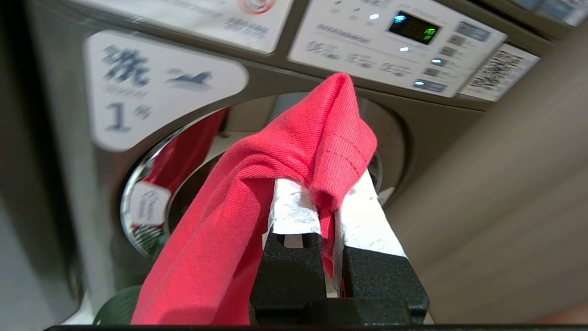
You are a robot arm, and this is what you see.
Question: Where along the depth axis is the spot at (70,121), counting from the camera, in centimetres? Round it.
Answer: Depth: 31 cm.

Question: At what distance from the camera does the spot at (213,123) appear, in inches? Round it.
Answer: The camera is 14 in from the spot at (213,123).

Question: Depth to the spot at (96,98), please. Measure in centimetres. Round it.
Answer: About 30 cm.

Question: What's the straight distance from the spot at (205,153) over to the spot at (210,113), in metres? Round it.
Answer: 0.06 m

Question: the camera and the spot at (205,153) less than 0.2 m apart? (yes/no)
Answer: No.

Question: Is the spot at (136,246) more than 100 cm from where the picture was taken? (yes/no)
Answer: No.

